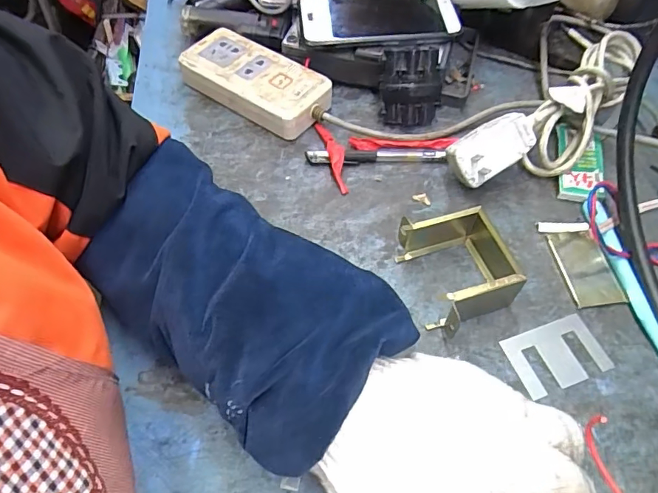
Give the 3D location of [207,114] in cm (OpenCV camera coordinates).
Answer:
(-12.0, -13.2, 47.1)

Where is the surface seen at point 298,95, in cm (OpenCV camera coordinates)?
(-2.8, -13.9, 43.6)

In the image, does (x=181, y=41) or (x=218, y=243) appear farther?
(x=181, y=41)

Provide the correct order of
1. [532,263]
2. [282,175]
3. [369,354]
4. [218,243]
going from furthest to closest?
[282,175]
[532,263]
[218,243]
[369,354]

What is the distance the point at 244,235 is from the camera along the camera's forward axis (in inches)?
11.45

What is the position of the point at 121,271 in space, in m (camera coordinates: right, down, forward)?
(-0.122, 0.015, 0.280)

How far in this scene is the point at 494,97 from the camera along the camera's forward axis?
0.49 meters

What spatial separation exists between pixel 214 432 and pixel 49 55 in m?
0.24

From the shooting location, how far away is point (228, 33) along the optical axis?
492 millimetres

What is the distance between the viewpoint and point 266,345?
0.768ft

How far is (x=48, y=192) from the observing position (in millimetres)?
242

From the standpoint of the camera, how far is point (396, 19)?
464 millimetres

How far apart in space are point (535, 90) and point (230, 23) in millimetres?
333

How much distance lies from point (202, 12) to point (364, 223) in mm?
318

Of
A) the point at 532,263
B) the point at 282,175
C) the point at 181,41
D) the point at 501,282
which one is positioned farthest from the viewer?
the point at 181,41

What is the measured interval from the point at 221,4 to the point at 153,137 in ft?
0.98

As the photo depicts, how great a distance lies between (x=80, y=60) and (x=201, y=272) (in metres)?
0.14

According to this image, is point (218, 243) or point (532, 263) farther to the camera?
point (532, 263)

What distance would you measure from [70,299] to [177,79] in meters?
0.35

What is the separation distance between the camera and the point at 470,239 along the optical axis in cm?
38.4

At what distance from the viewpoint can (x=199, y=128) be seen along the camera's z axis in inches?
17.91

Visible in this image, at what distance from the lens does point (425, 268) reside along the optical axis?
14.52 inches

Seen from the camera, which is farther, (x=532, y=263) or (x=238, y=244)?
(x=532, y=263)
